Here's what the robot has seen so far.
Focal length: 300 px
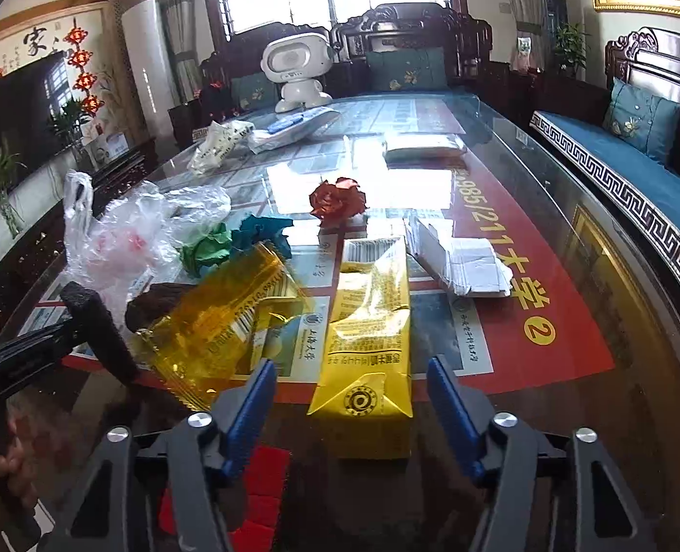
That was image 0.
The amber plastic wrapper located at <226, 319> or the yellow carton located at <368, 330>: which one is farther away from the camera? amber plastic wrapper
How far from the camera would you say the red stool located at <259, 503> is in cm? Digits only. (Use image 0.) 10.4
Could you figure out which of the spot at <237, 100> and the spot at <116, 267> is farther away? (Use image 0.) spot at <237, 100>
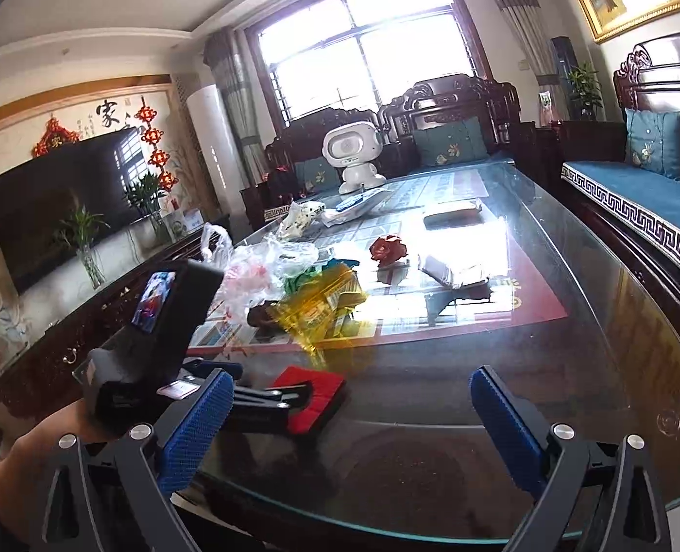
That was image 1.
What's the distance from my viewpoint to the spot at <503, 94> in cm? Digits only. 161.2
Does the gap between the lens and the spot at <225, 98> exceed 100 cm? yes
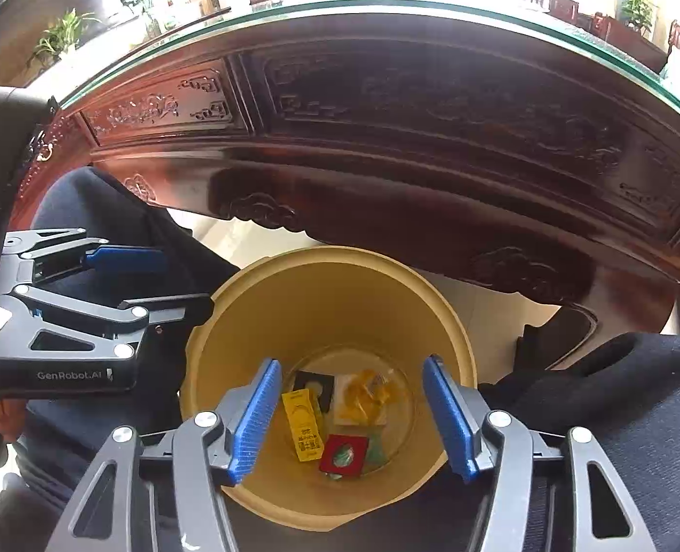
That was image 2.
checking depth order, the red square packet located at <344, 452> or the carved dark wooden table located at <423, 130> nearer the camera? carved dark wooden table
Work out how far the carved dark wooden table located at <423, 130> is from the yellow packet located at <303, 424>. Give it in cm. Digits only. 42.6
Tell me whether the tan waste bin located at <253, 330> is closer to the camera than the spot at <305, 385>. yes
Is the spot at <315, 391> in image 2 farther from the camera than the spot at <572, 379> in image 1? yes
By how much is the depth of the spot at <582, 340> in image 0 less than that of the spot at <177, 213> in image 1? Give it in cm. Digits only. 200.9
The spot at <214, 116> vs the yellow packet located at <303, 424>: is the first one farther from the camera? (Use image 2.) no
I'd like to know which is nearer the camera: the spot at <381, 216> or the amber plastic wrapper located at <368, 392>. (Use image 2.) spot at <381, 216>
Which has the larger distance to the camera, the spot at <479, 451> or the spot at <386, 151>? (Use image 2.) spot at <386, 151>
